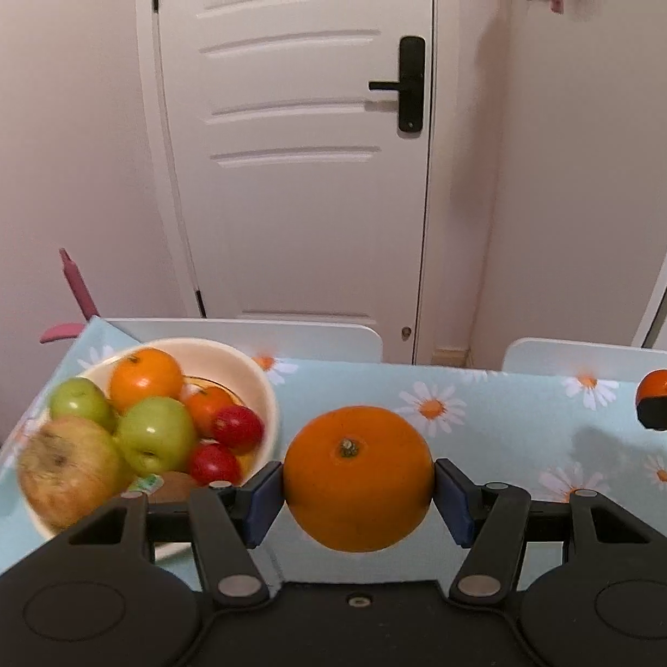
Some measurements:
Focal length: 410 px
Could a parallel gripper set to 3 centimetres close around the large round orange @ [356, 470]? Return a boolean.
false
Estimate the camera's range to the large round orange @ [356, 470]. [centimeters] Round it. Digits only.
13
